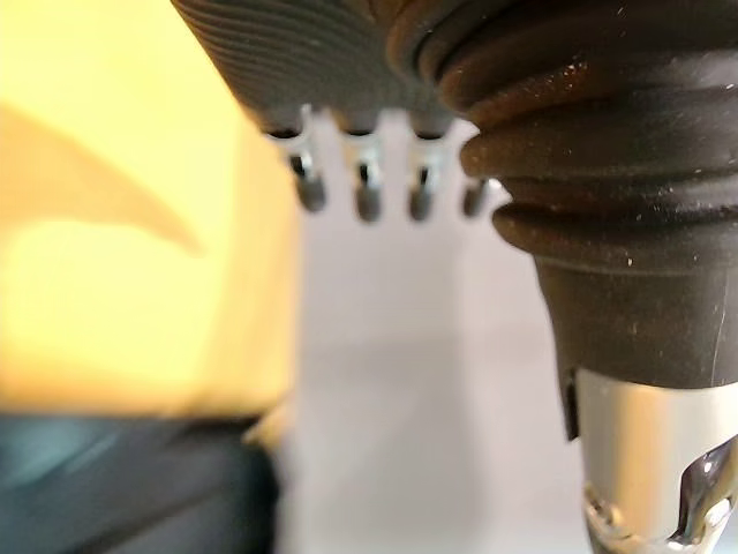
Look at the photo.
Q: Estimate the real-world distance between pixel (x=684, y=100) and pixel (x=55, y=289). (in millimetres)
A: 189 mm
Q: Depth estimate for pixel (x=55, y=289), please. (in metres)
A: 0.135 m
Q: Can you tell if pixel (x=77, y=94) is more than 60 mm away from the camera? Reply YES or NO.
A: YES
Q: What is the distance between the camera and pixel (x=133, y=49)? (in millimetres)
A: 167 mm
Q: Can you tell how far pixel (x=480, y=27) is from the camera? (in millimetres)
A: 51 mm
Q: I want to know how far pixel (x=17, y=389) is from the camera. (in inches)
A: 4.8 in
